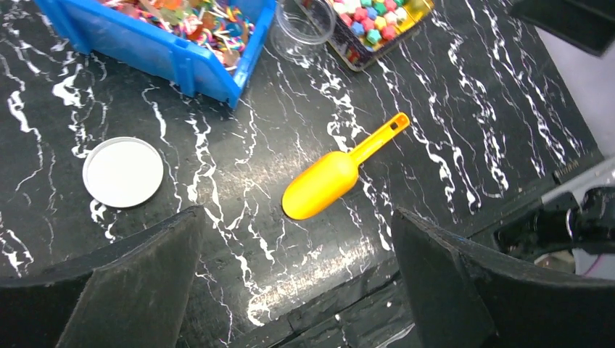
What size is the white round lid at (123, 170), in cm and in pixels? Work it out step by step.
True size ≈ 8.6 cm
Edges: (123, 137), (123, 207)
Size in the image = 207 − 137 = 70 px
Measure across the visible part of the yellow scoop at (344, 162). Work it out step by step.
True size ≈ 4.7 cm
Edges: (336, 151), (357, 179)
Size in the image = √((357 − 336)² + (179 − 151)²) = 35 px
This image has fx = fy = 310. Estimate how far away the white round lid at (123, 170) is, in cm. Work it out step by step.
Distance from the camera = focal length × true size ÷ size in the image = 310 × 8.6 ÷ 70 = 38.1 cm
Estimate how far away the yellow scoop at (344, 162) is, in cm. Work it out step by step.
Distance from the camera = focal length × true size ÷ size in the image = 310 × 4.7 ÷ 35 = 41.6 cm
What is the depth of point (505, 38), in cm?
61.6
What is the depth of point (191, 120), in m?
0.412
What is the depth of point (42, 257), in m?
0.337
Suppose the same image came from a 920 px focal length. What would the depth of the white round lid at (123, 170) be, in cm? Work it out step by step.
Distance from the camera = focal length × true size ÷ size in the image = 920 × 8.6 ÷ 70 = 113.0 cm
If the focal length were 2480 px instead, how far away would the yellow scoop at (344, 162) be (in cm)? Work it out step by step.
Distance from the camera = focal length × true size ÷ size in the image = 2480 × 4.7 ÷ 35 = 333.0 cm
